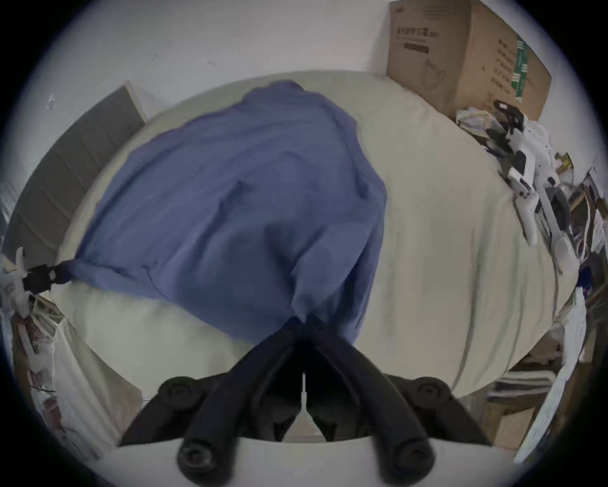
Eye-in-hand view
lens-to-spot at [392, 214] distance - 7 inches
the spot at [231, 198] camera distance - 8 inches
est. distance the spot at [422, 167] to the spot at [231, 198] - 10 inches
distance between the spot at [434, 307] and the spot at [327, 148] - 9 inches
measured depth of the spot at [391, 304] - 5 inches
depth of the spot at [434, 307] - 5 inches
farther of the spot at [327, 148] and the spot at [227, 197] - the spot at [327, 148]
